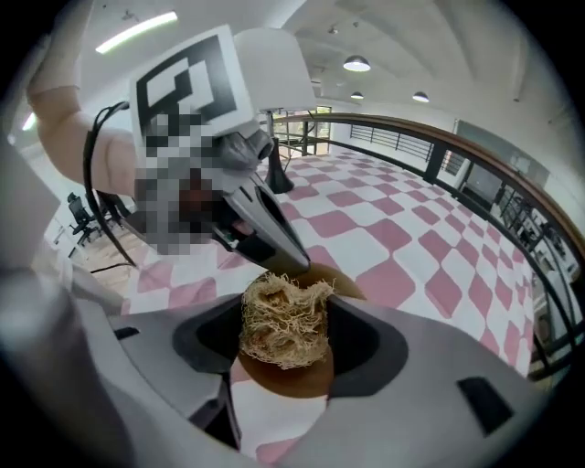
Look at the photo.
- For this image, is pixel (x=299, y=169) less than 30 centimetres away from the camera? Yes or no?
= no
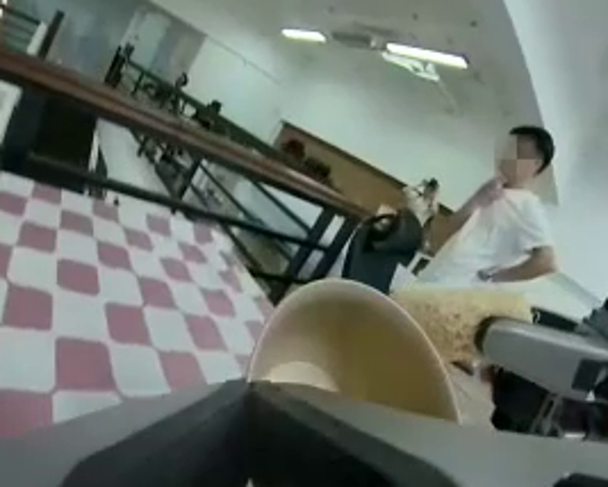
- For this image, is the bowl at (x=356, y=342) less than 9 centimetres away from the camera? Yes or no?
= no
